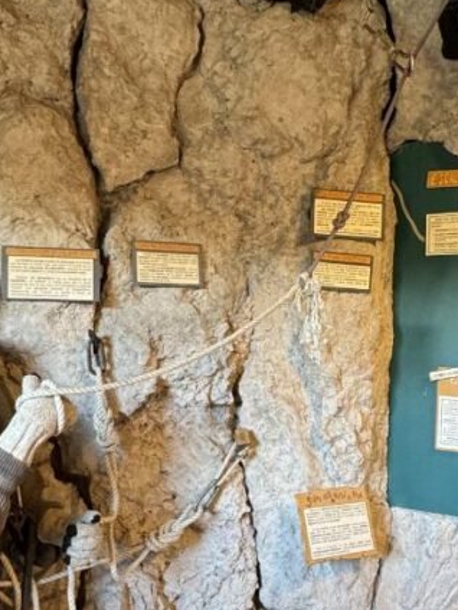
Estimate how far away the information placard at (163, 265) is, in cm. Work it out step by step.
Edge pixels: (131, 263), (203, 265)
Physical size: about 21.2 cm
Size in pixels = sqrt((203 - 131)^2 + (265 - 263)^2) = 72 px
Focal length: about 650 px
Depth = focal length * physical size / size in pixels = 650 * 21.2 / 72 = 191.4 cm
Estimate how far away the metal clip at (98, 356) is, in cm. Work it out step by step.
Edge pixels: (94, 331), (98, 377)
Physical size: about 13.3 cm
Size in pixels = sqrt((98 - 94)^2 + (377 - 331)^2) = 46 px
Depth = focal length * physical size / size in pixels = 650 * 13.3 / 46 = 187.9 cm
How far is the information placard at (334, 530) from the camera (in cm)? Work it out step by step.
Edge pixels: (299, 525), (381, 525)
Physical size: about 26.3 cm
Size in pixels = 381 - 299 = 82 px
Depth = focal length * physical size / size in pixels = 650 * 26.3 / 82 = 208.5 cm
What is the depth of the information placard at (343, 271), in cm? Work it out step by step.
Edge pixels: (313, 271), (373, 270)
Physical size: about 18.4 cm
Size in pixels = sqrt((373 - 313)^2 + (271 - 270)^2) = 60 px
Depth = focal length * physical size / size in pixels = 650 * 18.4 / 60 = 199.3 cm
